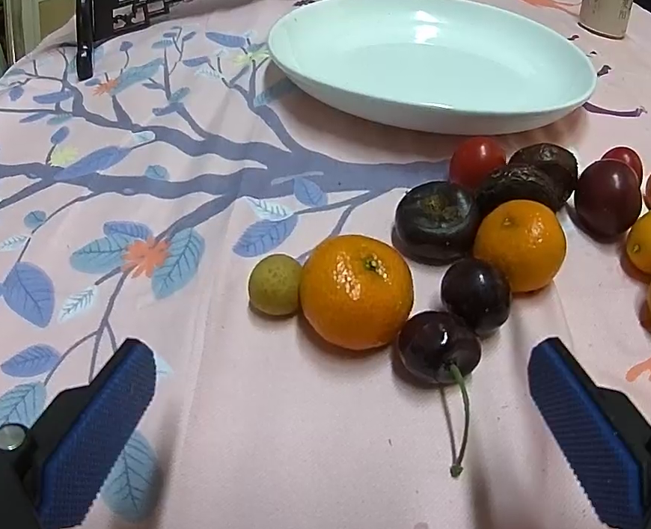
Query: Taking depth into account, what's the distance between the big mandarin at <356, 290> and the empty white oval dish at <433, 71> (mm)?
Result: 245 mm
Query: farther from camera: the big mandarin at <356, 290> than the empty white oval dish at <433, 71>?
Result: no
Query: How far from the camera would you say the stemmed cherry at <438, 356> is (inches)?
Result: 6.2 in
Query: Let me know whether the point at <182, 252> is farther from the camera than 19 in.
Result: no
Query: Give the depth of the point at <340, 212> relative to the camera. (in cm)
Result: 23.5 cm
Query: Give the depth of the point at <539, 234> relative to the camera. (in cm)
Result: 17.6 cm
